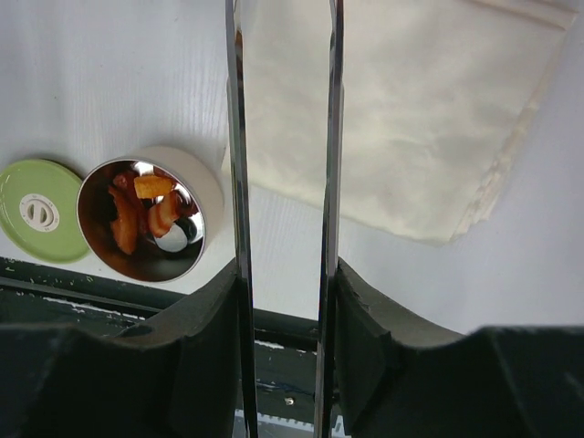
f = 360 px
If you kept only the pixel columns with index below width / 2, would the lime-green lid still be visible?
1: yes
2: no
1
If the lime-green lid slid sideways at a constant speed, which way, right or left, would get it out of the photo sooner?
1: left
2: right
1
